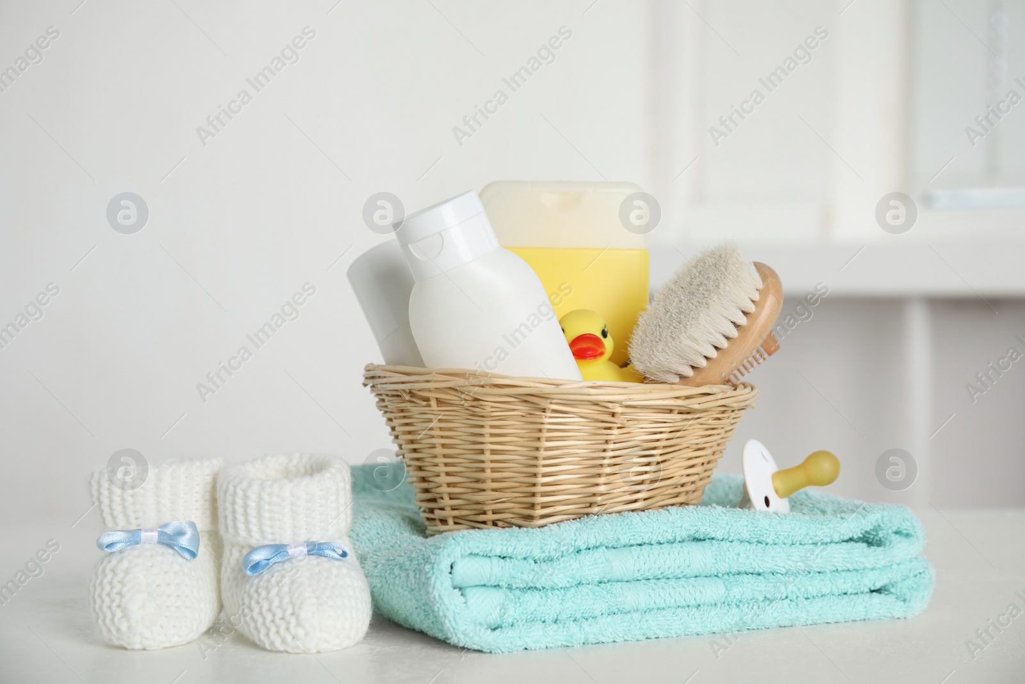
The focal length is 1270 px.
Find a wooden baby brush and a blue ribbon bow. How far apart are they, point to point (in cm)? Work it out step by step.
Wooden baby brush: at (710, 321), depth ≈ 70.1 cm
Blue ribbon bow: at (289, 552), depth ≈ 64.7 cm
Gap in the image plane ≈ 25.3 cm
Depth gap = 70.1 - 64.7 = 5.4 cm
Straight-line distance = √(gap in the image plane² + depth gap²) = √(25.3² + 5.4²) = 25.9 cm
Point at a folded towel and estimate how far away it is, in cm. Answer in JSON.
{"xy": [642, 568], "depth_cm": 66.5}
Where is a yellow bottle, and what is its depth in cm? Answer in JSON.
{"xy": [575, 246], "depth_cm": 83.8}
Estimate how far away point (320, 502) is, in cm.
65.7
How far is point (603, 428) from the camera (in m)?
0.683
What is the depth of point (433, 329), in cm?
69.6
